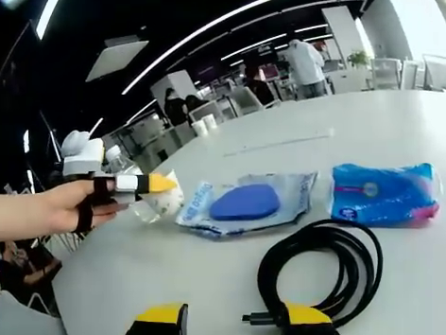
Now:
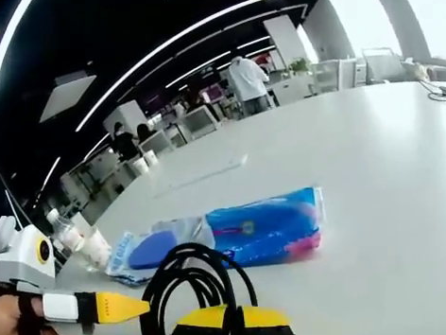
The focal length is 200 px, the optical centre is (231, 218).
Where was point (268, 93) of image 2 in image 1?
[326, 80]
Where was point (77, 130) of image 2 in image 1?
[123, 92]
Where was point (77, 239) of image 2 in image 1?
hidden
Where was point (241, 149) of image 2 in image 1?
[323, 123]
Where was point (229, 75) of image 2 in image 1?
[287, 56]
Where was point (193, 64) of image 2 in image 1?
[248, 42]
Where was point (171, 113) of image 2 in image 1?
[225, 85]
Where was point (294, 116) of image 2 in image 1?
[369, 104]
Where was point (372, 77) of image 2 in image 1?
[431, 83]
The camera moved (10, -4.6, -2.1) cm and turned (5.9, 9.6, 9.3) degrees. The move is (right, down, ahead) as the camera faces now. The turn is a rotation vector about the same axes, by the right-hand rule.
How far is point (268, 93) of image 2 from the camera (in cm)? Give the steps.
Match in image 1: (326, 80)
Lens distortion: too large to triangulate
Depth ≈ 249.0 cm
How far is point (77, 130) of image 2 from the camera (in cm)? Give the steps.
Match in image 1: (123, 92)
Lens distortion: too large to triangulate
Depth ≈ 381.6 cm
